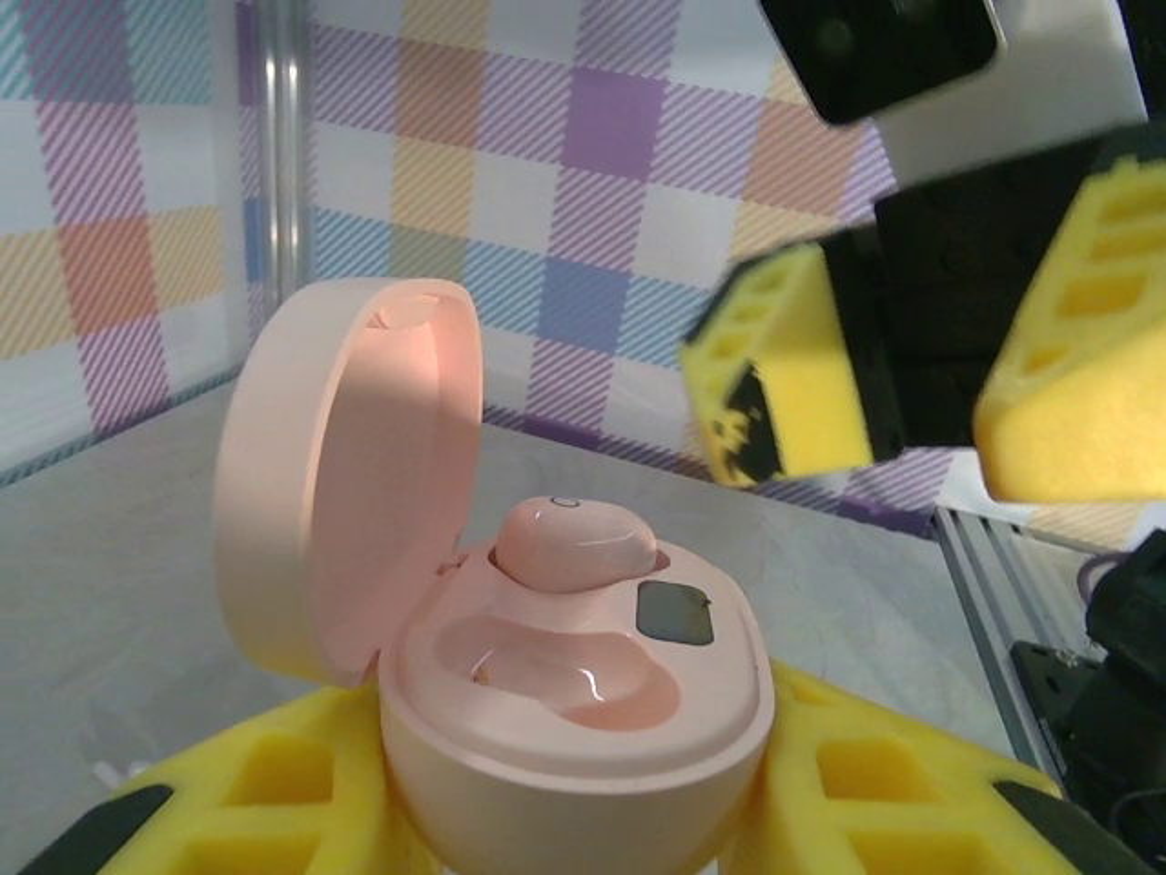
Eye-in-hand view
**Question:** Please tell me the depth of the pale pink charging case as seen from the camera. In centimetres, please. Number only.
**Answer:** 5.7

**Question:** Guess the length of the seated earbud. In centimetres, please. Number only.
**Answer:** 2.0

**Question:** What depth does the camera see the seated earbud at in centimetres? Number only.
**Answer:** 8.7

